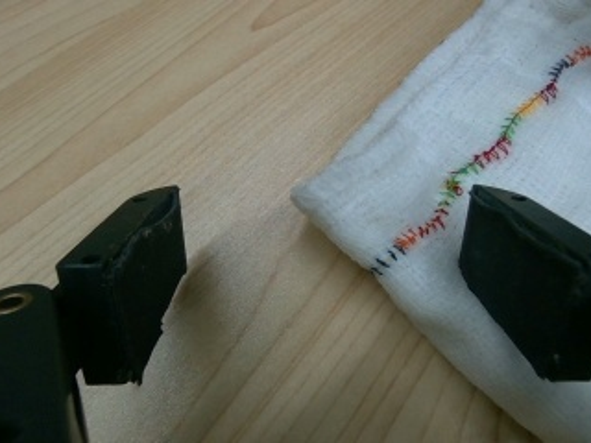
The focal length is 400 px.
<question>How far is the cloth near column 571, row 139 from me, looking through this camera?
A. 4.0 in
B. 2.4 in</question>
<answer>A</answer>
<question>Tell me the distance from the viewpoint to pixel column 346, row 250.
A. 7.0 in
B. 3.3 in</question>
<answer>B</answer>
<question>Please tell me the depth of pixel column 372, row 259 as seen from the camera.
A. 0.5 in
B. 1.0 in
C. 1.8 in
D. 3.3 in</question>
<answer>D</answer>
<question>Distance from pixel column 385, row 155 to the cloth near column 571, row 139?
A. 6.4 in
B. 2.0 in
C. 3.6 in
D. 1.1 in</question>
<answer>B</answer>
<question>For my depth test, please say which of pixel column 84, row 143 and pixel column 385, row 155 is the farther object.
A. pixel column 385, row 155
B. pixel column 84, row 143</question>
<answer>B</answer>
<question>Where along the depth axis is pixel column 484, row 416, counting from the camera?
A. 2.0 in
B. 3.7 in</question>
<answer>B</answer>
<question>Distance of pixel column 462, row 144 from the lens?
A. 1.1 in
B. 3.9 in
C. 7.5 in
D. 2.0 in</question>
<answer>B</answer>
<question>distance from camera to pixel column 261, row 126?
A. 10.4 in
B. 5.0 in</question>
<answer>B</answer>
